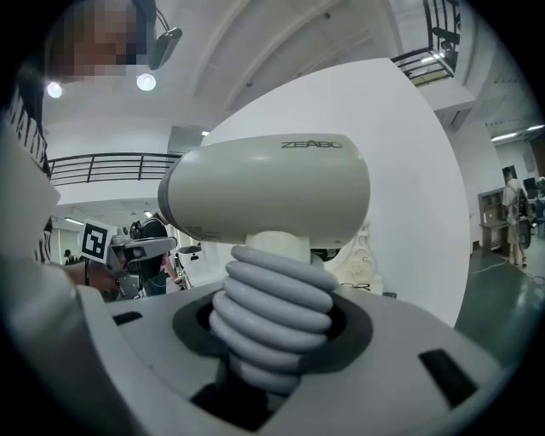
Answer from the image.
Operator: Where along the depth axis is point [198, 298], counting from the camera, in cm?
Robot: Point [198, 298] sits about 6.4 centimetres away.
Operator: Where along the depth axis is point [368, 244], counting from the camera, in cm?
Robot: Point [368, 244] sits about 52.0 centimetres away.
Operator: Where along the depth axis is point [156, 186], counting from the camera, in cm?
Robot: Point [156, 186] sits about 265.2 centimetres away.
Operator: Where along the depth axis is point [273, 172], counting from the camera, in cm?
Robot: Point [273, 172] sits about 7.3 centimetres away.
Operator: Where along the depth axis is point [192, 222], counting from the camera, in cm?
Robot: Point [192, 222] sits about 9.4 centimetres away.
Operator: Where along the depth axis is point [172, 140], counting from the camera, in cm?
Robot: Point [172, 140] sits about 359.5 centimetres away.
